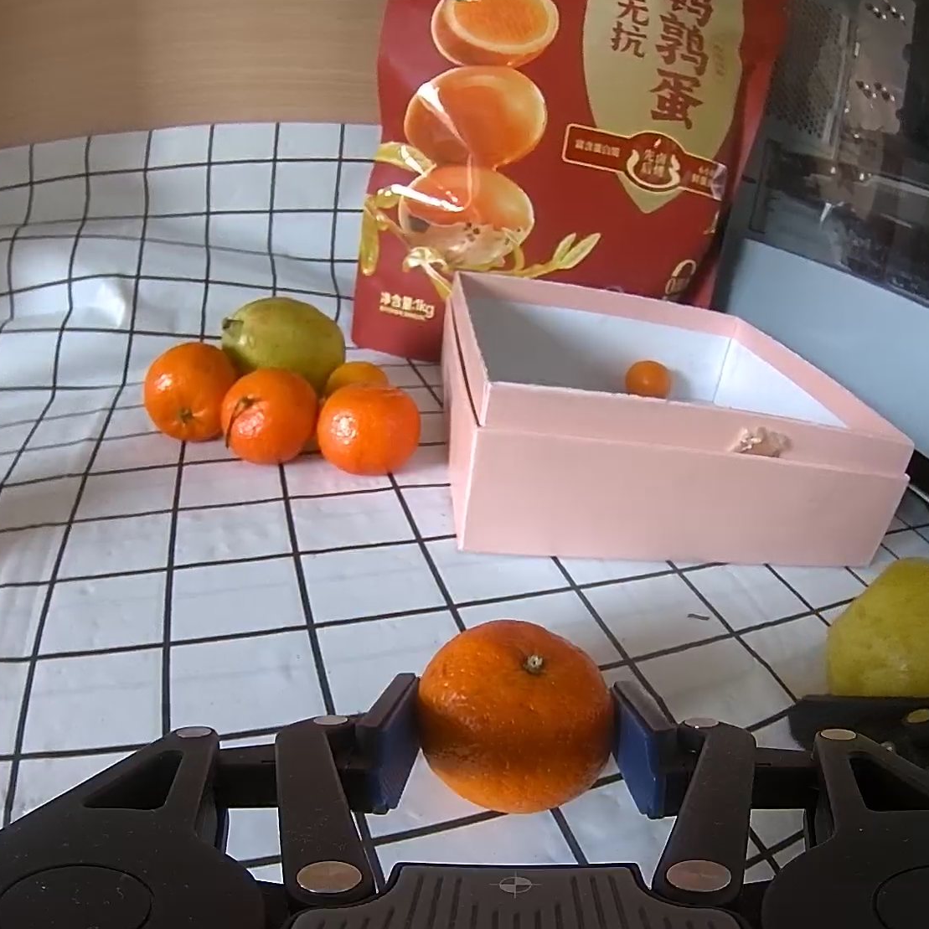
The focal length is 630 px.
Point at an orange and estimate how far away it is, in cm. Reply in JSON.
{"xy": [513, 703], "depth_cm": 12.5}
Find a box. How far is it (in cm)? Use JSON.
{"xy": [564, 465], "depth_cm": 22.0}
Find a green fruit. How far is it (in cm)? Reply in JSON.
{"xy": [918, 635], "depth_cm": 15.2}
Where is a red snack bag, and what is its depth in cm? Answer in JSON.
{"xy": [569, 136], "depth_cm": 32.7}
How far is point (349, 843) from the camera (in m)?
0.067
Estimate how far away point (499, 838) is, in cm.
14.2
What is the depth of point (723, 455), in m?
0.226
